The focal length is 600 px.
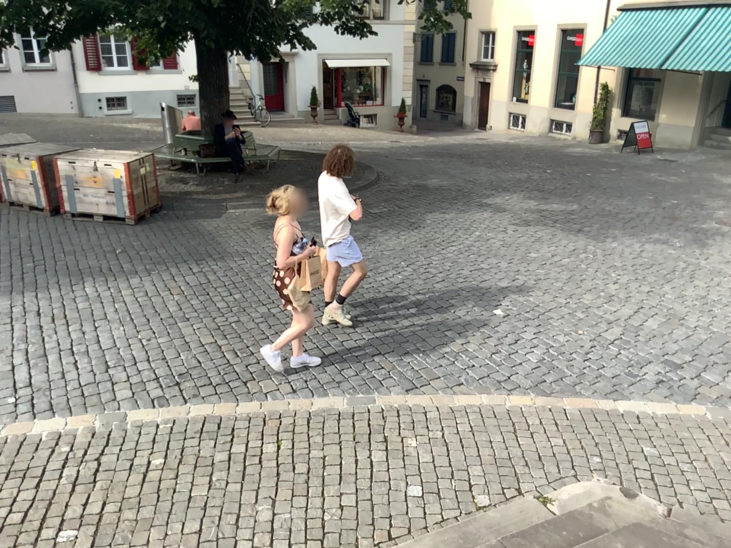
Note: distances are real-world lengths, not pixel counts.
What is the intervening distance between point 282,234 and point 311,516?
7.38 ft

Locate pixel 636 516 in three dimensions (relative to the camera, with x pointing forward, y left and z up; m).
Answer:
(3.46, -1.59, -1.39)

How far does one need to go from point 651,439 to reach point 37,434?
455 centimetres

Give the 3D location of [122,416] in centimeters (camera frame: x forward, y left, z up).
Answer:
(468, 183, -110)

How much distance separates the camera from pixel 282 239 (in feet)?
16.4

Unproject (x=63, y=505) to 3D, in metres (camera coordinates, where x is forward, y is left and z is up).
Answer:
(3.68, 1.81, -1.41)

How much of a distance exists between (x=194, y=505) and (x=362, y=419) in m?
1.44

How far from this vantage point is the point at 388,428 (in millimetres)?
4539

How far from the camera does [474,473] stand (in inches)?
159

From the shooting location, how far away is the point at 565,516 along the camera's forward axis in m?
3.43

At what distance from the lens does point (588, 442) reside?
449cm

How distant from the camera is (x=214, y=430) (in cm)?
451

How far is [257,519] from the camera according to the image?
11.9 feet

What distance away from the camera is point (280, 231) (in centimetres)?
494

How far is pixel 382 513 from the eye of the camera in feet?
12.0
